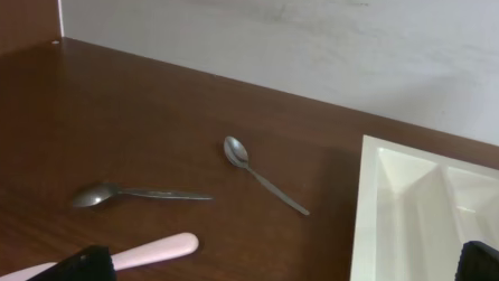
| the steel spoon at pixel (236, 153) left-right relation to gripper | Left |
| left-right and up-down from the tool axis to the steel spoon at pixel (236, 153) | Left by 6.3 centimeters and down by 14.2 centimeters |
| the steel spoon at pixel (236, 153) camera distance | 43.8 centimeters |
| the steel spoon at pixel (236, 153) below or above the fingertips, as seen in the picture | Above |
